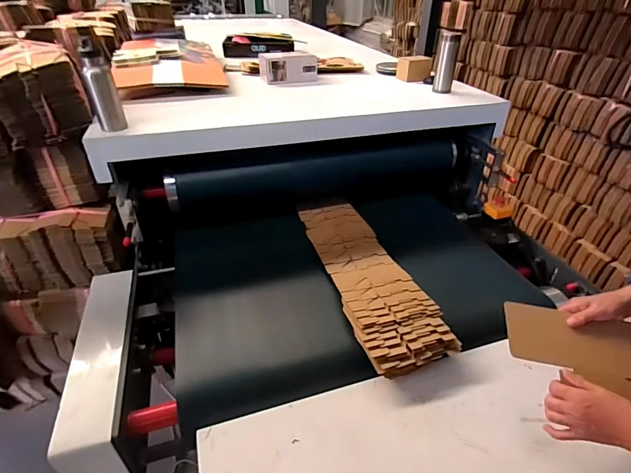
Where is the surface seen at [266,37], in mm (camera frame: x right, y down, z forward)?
(-272, -1103, 2117)

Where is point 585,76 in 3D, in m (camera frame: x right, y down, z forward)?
(1.550, -0.922, 2.168)

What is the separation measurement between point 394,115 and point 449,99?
21.4 cm

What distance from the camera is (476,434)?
76.6cm

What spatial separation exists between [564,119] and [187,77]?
223.2 centimetres

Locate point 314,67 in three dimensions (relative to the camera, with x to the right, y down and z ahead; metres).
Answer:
(-0.004, -0.699, 1.578)

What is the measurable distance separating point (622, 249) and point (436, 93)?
161.8cm

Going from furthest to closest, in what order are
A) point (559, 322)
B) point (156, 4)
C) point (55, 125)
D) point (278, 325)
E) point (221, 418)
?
point (156, 4), point (55, 125), point (278, 325), point (221, 418), point (559, 322)

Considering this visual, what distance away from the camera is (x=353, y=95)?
151.5 centimetres

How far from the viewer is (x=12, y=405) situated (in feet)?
5.326

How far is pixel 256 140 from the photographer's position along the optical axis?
4.477ft

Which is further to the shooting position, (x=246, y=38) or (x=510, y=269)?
(x=246, y=38)

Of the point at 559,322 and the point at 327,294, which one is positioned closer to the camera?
the point at 559,322

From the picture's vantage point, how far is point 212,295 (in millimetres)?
1085

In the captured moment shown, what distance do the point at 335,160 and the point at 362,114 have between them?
199mm

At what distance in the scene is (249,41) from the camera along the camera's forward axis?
81.97 inches

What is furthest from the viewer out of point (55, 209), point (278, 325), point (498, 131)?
point (498, 131)

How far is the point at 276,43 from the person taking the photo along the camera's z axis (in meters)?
2.109

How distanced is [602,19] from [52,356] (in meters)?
3.077

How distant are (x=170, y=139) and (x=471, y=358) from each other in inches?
41.94

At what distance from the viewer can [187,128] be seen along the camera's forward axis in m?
1.226

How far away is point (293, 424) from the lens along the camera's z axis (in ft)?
2.556

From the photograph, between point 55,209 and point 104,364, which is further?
point 55,209
